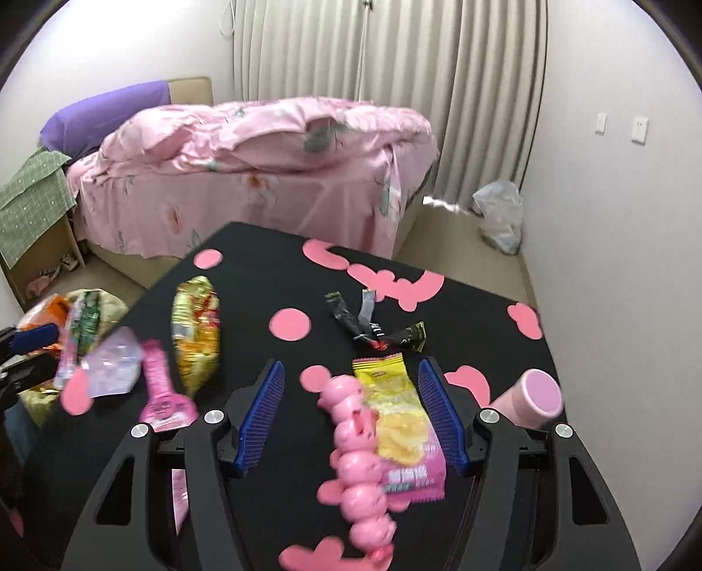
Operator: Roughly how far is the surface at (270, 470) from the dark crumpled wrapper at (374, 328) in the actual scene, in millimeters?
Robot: 157 millimetres
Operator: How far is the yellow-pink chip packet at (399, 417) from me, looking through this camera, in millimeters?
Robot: 204 millimetres
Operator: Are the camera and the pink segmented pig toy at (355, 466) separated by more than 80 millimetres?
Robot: yes
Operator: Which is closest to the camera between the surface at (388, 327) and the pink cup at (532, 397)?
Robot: the pink cup at (532, 397)
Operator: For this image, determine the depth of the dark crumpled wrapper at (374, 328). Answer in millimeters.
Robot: 256 millimetres
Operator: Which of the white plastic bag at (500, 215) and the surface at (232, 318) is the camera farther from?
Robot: the white plastic bag at (500, 215)
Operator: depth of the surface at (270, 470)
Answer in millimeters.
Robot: 166 millimetres
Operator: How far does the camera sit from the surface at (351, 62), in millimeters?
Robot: 1578 millimetres
